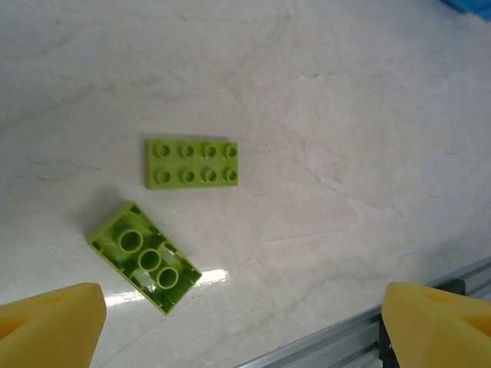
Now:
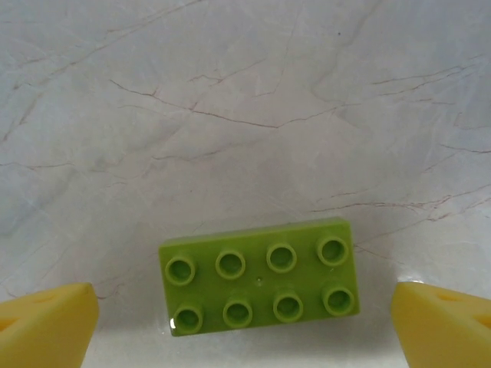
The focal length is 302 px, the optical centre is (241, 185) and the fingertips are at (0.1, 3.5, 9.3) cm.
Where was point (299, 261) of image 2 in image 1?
[218, 154]
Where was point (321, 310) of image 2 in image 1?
[225, 178]
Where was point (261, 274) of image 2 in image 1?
[201, 158]
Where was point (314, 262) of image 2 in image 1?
[223, 156]
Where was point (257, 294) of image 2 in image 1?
[198, 168]
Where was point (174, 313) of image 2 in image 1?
[158, 173]
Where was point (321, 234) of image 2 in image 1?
[228, 144]
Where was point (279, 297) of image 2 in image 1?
[208, 170]
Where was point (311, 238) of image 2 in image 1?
[223, 145]
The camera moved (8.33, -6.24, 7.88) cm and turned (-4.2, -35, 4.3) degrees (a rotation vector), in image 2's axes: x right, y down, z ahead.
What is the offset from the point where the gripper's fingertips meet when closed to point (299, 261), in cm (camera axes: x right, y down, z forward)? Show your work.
Same point in image 1: (218, 154)
Lens distortion: small
Corrected for the turn = (218, 154) rotated by (4.2, 35, -4.3) degrees = (417, 118)
Parallax in y = 118 - 261 = -143 px
Pixels from centre = 118 - 185 = -67 px
Depth = (focal length * move down - pixels from centre * move ahead) / parallax = (302 * (-6.24) - (-67) * 7.88) / (-143) = (-1884.48 - (-527.96)) / (-143) = -1356.52 / (-143) = 9.5 cm
Right of the camera = (x - centre x) * depth / focal length = (299 - 241) * 9.5 / 302 = 1.8 cm
Down from the camera = (y - centre y) * depth / focal length = (261 - 185) * 9.5 / 302 = 2.4 cm
From the fingertips = (right, down, depth) - fingertips = (1.8, 2.4, 9.5) - (0.1, 3.5, 9.3) = (1.7, -1.1, 0.2) cm
Between the fingers? maybe
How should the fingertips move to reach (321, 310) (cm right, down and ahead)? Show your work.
Same point in image 1: (225, 178)
Lens distortion: small
Corrected for the turn = (225, 178) rotated by (4.2, 35, -4.3) degrees = (428, 145)
Parallax in y = 145 - 310 = -165 px
Pixels from centre = 145 - 185 = -40 px
Depth = (focal length * move down - pixels from centre * move ahead) / parallax = (302 * (-6.24) - (-40) * 7.88) / (-165) = (-1884.48 - (-315.2)) / (-165) = -1569.28 / (-165) = 9.5 cm
Right of the camera = (x - centre x) * depth / focal length = (321 - 241) * 9.5 / 302 = 2.5 cm
Down from the camera = (y - centre y) * depth / focal length = (310 - 185) * 9.5 / 302 = 3.9 cm
From the fingertips = (right, down, depth) - fingertips = (2.5, 3.9, 9.5) - (0.1, 3.5, 9.3) = (2.4, 0.4, 0.2) cm
Between the fingers? maybe
